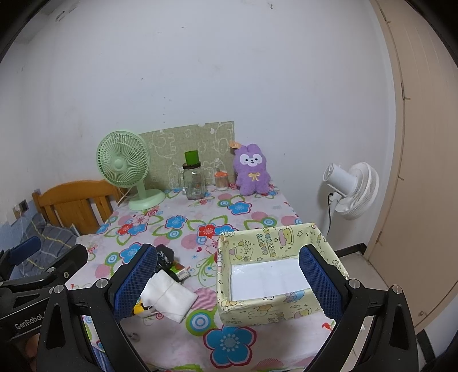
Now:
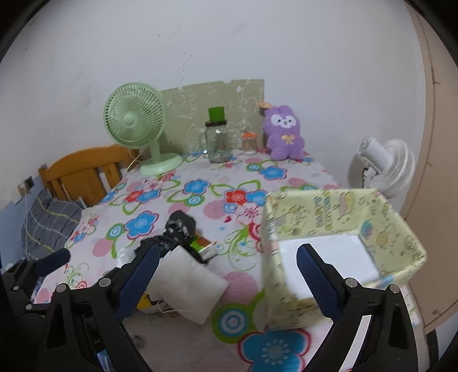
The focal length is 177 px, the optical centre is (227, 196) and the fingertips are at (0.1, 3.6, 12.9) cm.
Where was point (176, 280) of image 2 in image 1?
[159, 293]
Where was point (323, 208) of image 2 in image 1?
[265, 241]
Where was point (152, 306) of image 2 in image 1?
[144, 311]
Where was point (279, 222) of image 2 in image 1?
[232, 252]
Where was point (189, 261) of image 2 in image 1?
[169, 280]
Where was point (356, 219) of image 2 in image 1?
[298, 247]
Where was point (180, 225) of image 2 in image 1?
[162, 255]
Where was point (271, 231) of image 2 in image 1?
[217, 260]
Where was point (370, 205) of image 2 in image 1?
[309, 236]
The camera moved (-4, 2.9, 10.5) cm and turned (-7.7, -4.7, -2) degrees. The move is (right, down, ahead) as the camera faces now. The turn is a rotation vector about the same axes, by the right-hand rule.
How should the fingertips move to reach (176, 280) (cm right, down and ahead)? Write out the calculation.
In image 1: (159, 293)
Lens distortion: too large to triangulate
Depth: about 18.7 cm
Right of the camera: about -6.1 cm
Down from the camera: about 10.0 cm
Offset = (right, down, depth) - fingertips = (-6.1, 10.0, 18.7) - (0.1, 3.6, 12.9) = (-6.2, 6.4, 5.8) cm
Between the fingers? no
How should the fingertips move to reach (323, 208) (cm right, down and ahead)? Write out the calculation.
In image 1: (265, 241)
Lens distortion: too large to triangulate
Depth: about 23.0 cm
Right of the camera: about 13.9 cm
Down from the camera: about 1.8 cm
Offset = (right, down, depth) - fingertips = (13.9, 1.8, 23.0) - (0.1, 3.6, 12.9) = (13.8, -1.8, 10.1) cm
Between the fingers? no
